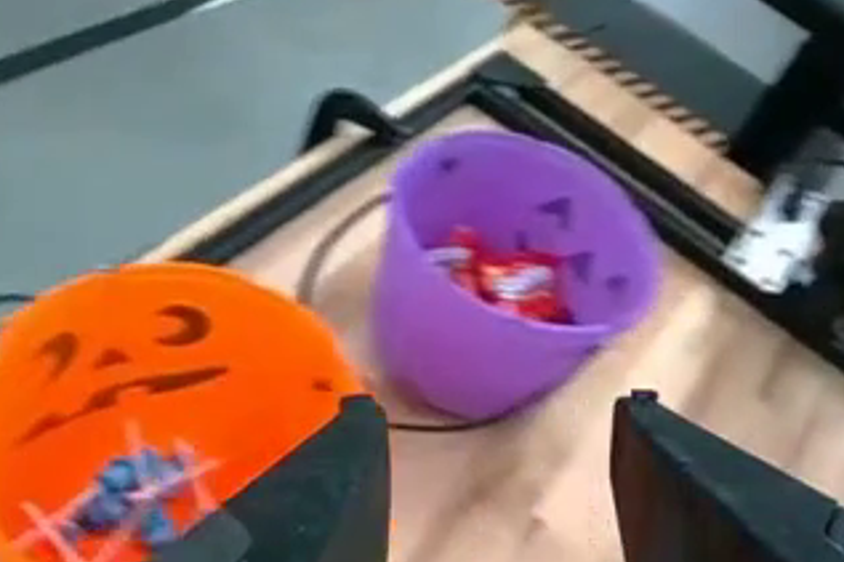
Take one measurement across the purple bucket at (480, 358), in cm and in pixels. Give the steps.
Physical span ≈ 19.0 cm
Edges: (494, 413), (539, 142)
Span in the image = √((539 − 494)² + (413 − 142)²) = 275 px
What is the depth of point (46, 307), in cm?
39.9
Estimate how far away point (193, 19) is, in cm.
216.4
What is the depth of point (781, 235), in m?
0.81
